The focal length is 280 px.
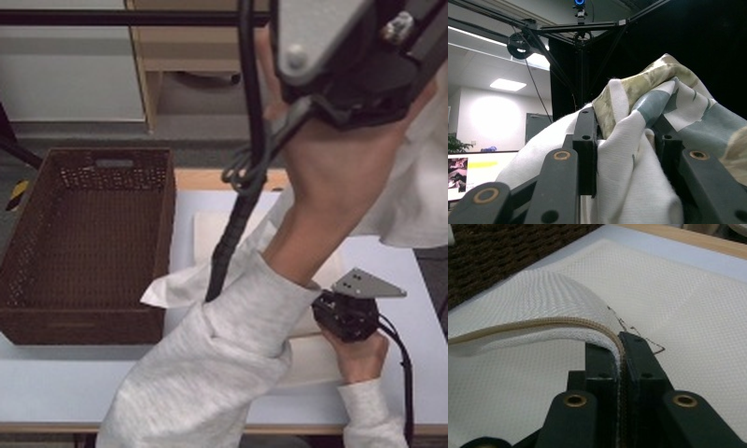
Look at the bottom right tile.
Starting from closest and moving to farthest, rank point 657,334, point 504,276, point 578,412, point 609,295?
point 578,412, point 657,334, point 609,295, point 504,276

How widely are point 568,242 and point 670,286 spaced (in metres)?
0.17

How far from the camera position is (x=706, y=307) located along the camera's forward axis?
281 millimetres

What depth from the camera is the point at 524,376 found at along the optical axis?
22.1cm

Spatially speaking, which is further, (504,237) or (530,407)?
(504,237)

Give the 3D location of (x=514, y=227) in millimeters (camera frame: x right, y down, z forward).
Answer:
(-94, -123, 316)

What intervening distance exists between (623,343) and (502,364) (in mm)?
152

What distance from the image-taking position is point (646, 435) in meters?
0.08

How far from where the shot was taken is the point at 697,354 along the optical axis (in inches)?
9.25

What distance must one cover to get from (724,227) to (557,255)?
5.425ft

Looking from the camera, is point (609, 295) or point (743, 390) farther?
point (609, 295)

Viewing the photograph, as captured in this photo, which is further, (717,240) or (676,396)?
(717,240)

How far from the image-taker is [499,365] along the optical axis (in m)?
0.23

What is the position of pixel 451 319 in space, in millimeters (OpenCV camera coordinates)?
(-150, -17, 283)

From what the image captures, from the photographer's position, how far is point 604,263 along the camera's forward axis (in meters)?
0.35

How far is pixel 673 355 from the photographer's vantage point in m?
0.23

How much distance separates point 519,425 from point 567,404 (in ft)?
0.44

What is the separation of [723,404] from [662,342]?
0.07 meters

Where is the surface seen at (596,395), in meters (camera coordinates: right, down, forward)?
(0.000, 0.017, 0.080)

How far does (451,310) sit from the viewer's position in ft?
0.96

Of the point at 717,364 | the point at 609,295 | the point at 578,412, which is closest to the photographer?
the point at 578,412

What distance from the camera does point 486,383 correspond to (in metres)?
0.22
